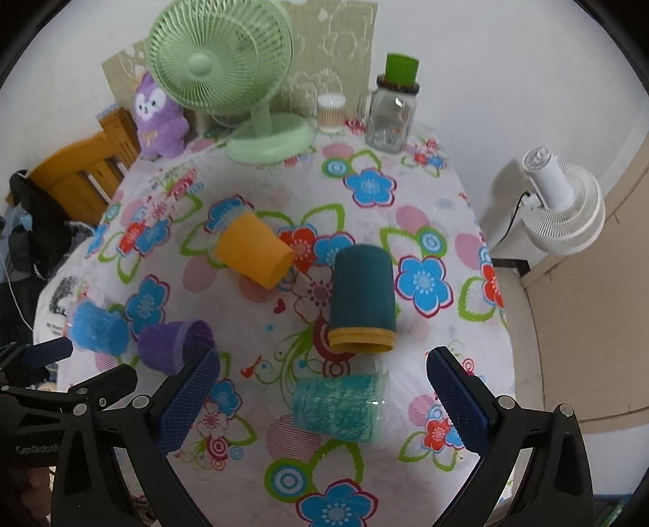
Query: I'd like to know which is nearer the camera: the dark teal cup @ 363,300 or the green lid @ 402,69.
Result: the dark teal cup
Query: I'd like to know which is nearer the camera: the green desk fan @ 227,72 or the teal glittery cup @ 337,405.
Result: the teal glittery cup
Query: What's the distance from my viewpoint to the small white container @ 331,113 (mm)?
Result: about 397 millimetres
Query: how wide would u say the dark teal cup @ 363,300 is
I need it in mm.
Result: about 64 millimetres
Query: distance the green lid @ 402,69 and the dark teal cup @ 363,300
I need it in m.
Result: about 0.350 metres
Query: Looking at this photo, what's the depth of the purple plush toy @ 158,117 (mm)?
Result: about 339 millimetres
